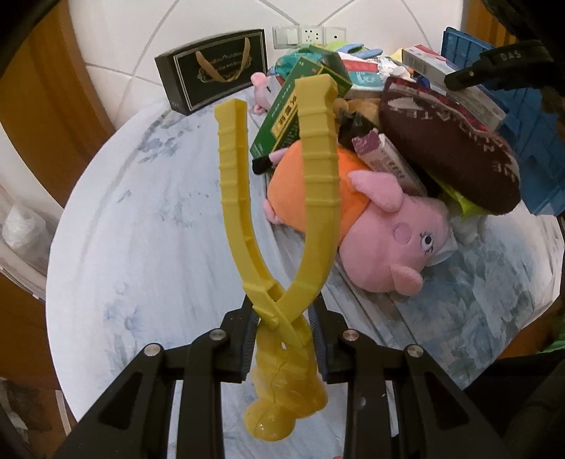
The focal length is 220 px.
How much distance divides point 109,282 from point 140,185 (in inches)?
7.21

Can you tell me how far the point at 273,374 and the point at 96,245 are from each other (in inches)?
13.88

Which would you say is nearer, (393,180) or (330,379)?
(330,379)

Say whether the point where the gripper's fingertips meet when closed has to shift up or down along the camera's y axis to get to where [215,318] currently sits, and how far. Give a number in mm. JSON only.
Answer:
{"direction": "down", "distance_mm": 49}

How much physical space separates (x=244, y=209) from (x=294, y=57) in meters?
0.309

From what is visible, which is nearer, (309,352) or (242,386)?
(309,352)

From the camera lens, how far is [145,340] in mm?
196

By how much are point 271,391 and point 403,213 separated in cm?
16.8

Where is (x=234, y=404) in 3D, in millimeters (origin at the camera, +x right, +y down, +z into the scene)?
(-47, 162, 164)

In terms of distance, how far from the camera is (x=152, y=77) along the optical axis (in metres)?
0.472

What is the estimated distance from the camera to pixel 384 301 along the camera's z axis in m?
0.206

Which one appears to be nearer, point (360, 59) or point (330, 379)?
point (330, 379)

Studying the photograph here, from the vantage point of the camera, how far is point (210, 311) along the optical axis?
21.4 centimetres

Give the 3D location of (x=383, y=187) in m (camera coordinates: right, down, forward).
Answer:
(0.086, -0.044, 0.168)

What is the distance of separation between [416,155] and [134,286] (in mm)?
346

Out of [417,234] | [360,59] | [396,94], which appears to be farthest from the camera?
[360,59]

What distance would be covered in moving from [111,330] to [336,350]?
11.18 inches

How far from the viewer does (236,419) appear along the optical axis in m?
0.155

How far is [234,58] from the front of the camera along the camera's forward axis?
1.318 ft

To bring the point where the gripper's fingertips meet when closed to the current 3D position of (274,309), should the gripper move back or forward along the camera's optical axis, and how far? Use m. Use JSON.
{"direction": "back", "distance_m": 0.039}

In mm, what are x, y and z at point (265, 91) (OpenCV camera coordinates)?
(-32, -272, 334)

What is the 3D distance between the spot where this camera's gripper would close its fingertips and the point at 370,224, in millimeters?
101

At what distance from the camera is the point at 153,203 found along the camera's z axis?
298 millimetres

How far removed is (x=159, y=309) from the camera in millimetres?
216

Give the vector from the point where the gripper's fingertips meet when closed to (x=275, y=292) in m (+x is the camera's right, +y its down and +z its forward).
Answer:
(-0.003, -0.011, -0.034)

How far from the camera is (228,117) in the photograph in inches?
3.16

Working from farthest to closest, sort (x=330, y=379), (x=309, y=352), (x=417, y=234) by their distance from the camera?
(x=417, y=234), (x=309, y=352), (x=330, y=379)
